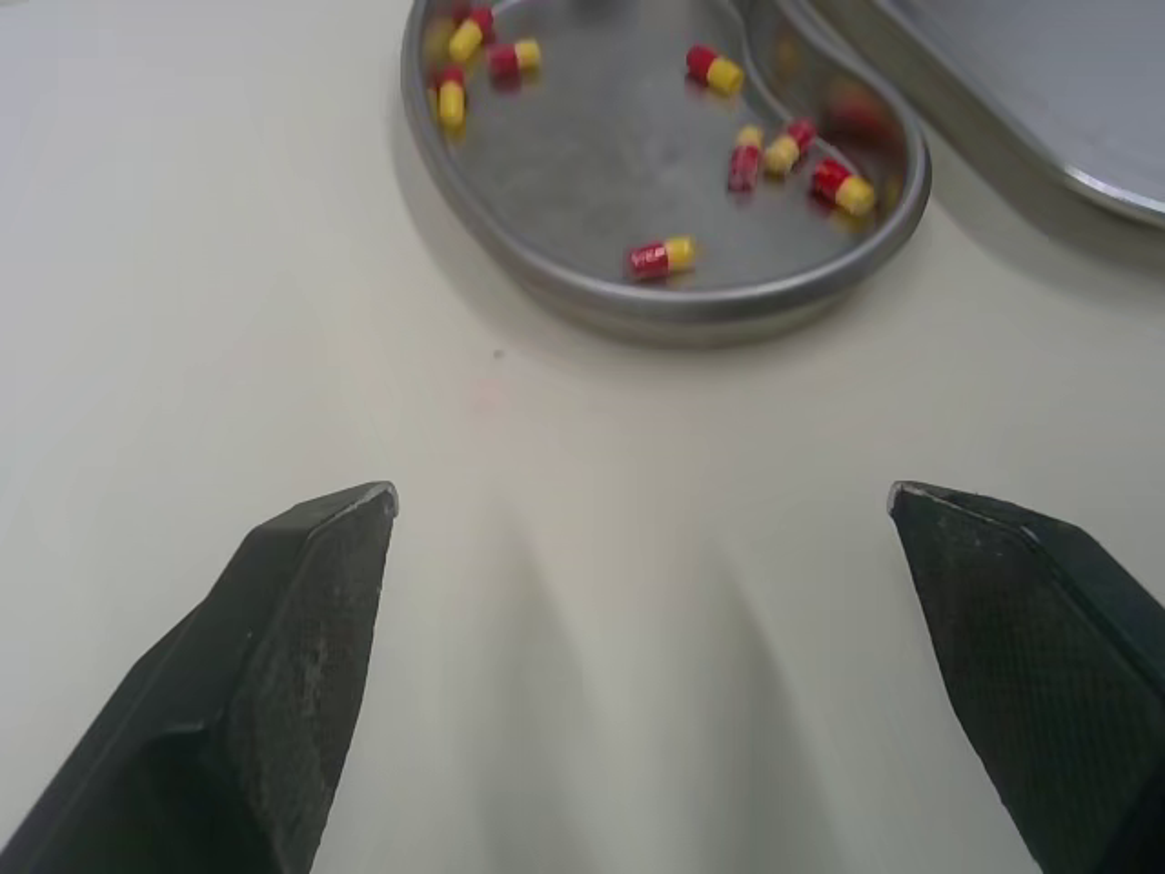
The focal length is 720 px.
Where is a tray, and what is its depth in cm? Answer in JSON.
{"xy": [579, 164], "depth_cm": 19.6}
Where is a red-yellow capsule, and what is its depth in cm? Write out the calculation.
Position in the image: (661, 259)
Edges: (629, 267), (696, 250)
Apparent size = √((696 - 629)² + (267 - 250)²) = 69 px
Physical size ≈ 1.7 cm
Distance from the camera = focal length × physical size / apparent size = 720 × 1.7 / 69 = 17.7 cm
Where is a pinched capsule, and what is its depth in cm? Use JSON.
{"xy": [710, 68], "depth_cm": 20.4}
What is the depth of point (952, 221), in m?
0.179
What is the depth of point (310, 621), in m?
0.070
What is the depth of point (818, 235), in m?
0.175
